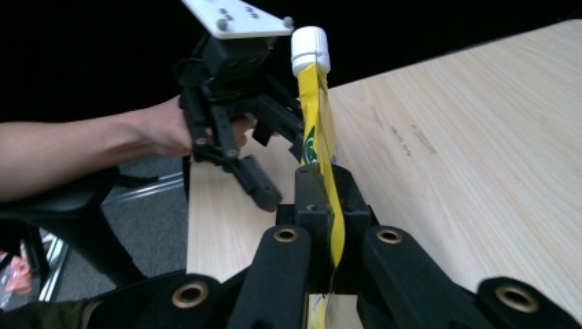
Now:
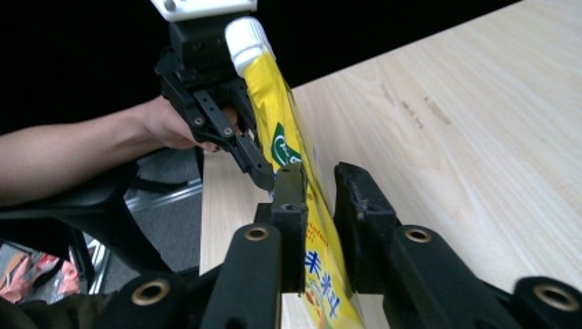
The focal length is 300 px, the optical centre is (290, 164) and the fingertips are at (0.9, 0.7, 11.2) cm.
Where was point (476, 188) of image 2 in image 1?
[458, 219]
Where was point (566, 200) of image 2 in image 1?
[536, 237]
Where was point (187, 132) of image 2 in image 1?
[189, 143]
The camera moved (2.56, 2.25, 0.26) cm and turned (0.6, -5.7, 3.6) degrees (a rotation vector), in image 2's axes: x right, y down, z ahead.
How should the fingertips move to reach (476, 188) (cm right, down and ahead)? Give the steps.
Match in image 1: (458, 219)
Lens distortion: small
Without the rotation = (458, 219) rotated by (-0.6, 5.7, -3.6) degrees = (504, 214)
Shift in x = 504 - 476 = 28 px
Pixels from centre = 504 - 290 = 214 px
Depth = (focal length * move right - pixels from centre * move ahead) / shift = (300 * 2.56 - 214 * 0.26) / 28 = (768 - 55.64) / 28 = 712.36 / 28 = 25.4 cm
Right of the camera: about 16.0 cm
Down from the camera: about 2.1 cm
From the fingertips = (right, down, depth) - fingertips = (16.0, 2.1, 25.4) - (0.9, 0.7, 11.2) = (15.1, 1.4, 14.2) cm
If I closed now, would that point be between the fingertips? no
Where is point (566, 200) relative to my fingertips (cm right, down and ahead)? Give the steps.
Match in image 1: (536, 237)
Lens distortion: small
Without the rotation = (536, 237) rotated by (-0.6, 5.7, -3.6) degrees = (596, 229)
Shift in x = 596 - 566 = 30 px
Pixels from centre = 596 - 290 = 306 px
Depth = (focal length * move right - pixels from centre * move ahead) / shift = (300 * 2.56 - 306 * 0.26) / 30 = (768 - 79.56) / 30 = 688.44 / 30 = 22.9 cm
Right of the camera: about 21.3 cm
Down from the camera: about 2.8 cm
From the fingertips = (right, down, depth) - fingertips = (21.3, 2.8, 22.9) - (0.9, 0.7, 11.2) = (20.4, 2.1, 11.7) cm
If I closed now, would that point be between the fingertips? no
